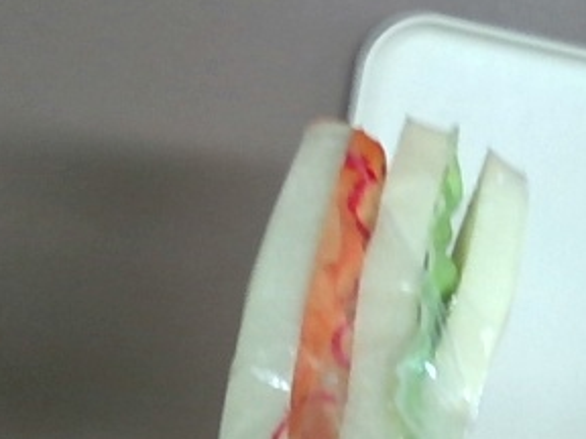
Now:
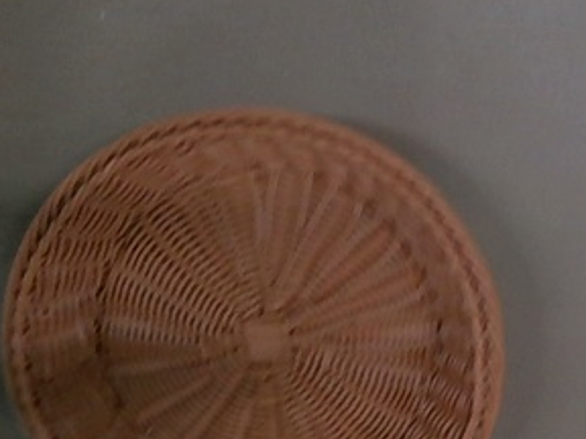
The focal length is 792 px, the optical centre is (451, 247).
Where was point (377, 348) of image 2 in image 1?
out of view
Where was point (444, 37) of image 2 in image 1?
out of view
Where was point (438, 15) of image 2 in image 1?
out of view
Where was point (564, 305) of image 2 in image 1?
out of view
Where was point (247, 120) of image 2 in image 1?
out of view
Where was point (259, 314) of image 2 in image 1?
out of view
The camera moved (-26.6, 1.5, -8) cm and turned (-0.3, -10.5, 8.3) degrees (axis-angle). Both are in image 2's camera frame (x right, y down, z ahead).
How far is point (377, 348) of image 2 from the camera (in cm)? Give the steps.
Match in image 1: out of view, so can't triangulate
Depth ~ 50.2 cm
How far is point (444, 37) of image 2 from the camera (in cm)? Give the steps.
Match in image 1: out of view, so can't triangulate
Depth ~ 47.8 cm
